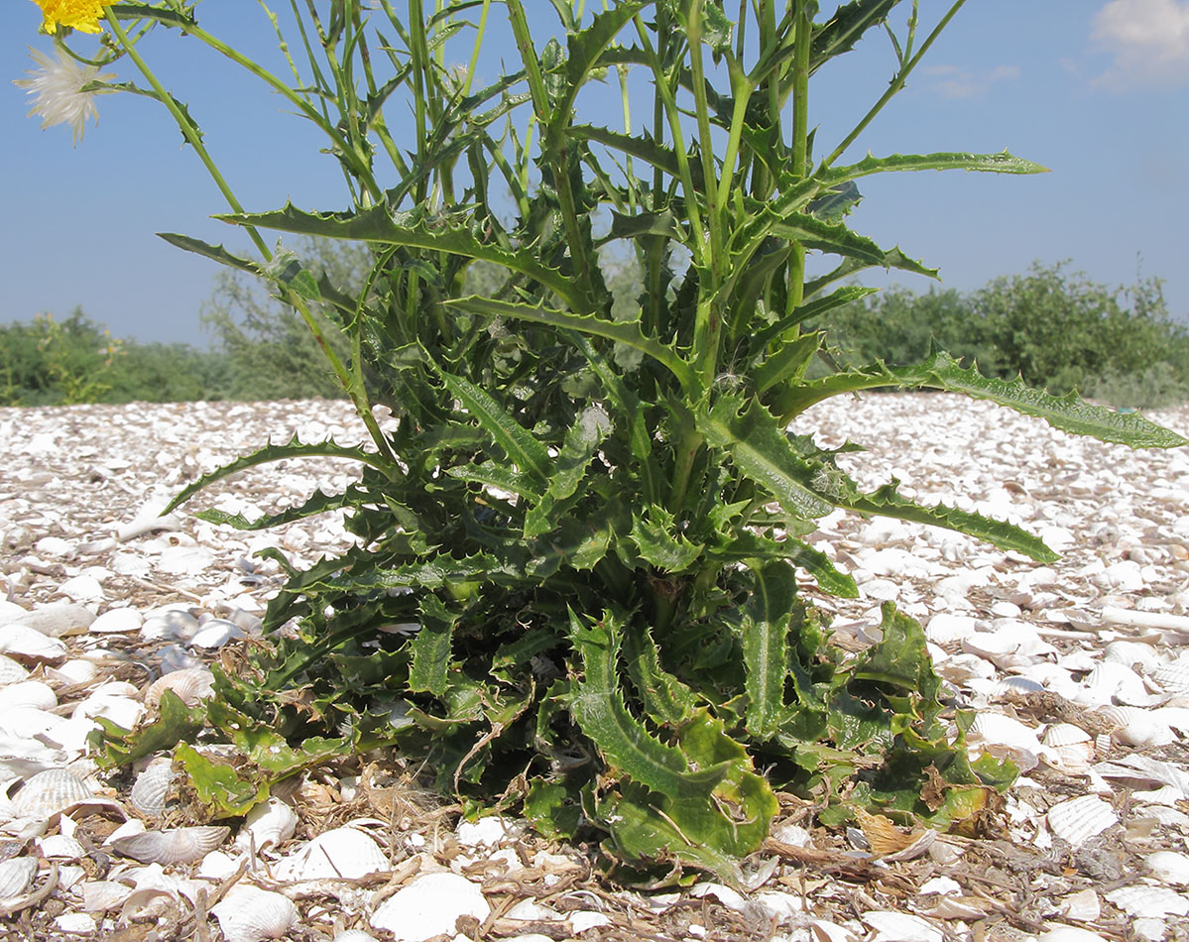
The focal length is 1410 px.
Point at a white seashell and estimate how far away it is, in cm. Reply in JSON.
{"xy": [172, 845], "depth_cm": 43.0}
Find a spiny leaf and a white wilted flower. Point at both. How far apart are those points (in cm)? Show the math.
Spiny leaf: pixel (412, 239), depth: about 39.8 cm
White wilted flower: pixel (61, 90), depth: about 44.4 cm
Offset across the image: about 12.8 cm
Depth offset = 44.4 - 39.8 = 4.6 cm
Straight-line distance = sqrt(offset across the image^2 + depth offset^2) = sqrt(12.8^2 + 4.6^2) = 13.6 cm
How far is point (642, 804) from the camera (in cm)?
42.3
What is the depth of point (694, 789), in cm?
41.0
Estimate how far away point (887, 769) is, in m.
0.47
